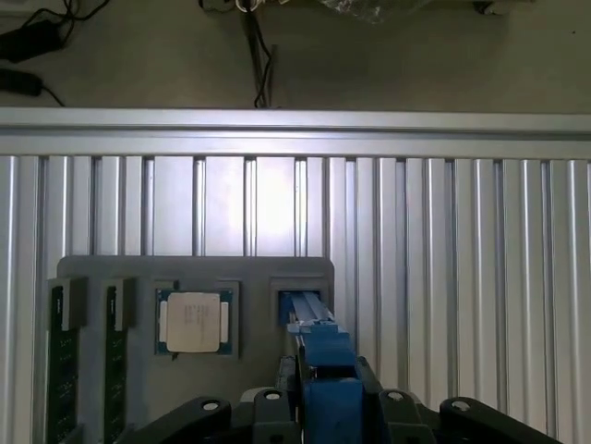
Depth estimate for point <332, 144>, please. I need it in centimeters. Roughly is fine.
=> 29 centimeters
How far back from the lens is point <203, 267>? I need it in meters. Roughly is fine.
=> 0.27 meters
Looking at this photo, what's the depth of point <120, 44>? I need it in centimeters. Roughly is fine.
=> 112 centimeters
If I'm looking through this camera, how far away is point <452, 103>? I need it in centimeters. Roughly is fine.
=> 116 centimeters
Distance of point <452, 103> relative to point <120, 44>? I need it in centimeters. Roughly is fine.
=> 106 centimeters
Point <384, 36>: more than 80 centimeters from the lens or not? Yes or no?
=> yes
